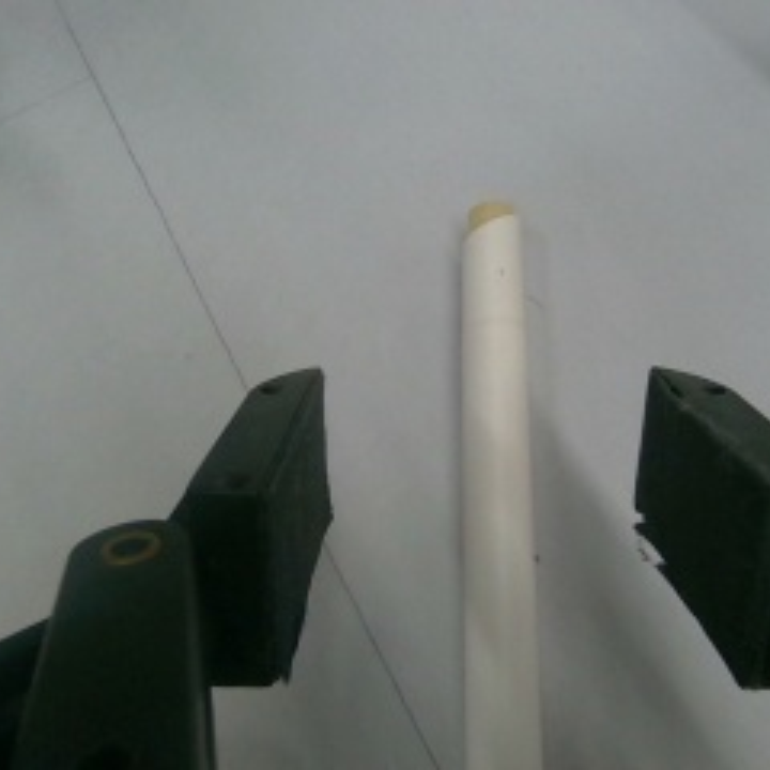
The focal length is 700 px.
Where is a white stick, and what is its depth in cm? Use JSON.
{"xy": [498, 482], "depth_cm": 12.6}
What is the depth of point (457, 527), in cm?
13.5
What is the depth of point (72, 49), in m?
0.194
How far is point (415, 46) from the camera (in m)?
0.181
